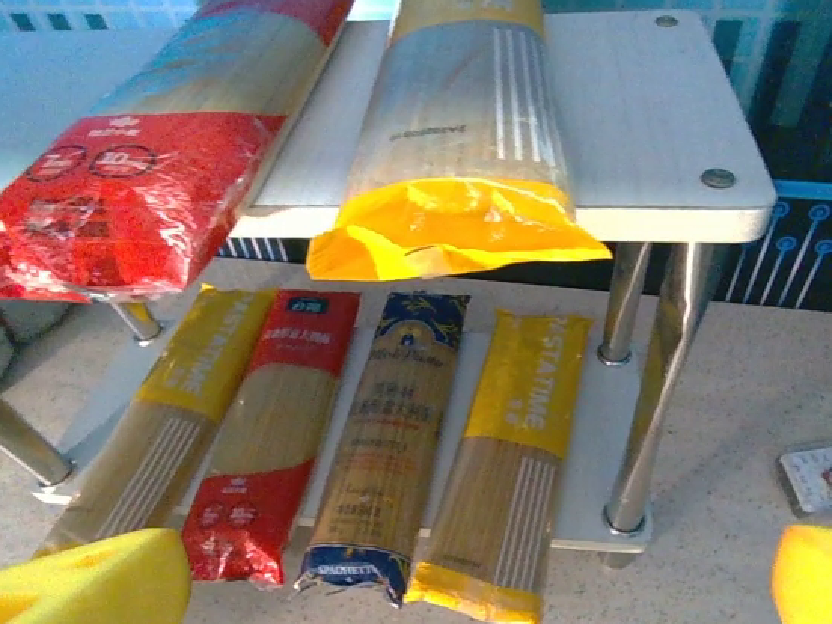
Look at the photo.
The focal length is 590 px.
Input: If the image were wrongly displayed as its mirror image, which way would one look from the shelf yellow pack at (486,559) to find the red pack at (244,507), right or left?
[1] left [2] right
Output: 2
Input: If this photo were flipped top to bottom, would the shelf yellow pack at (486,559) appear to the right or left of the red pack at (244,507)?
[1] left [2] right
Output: 2
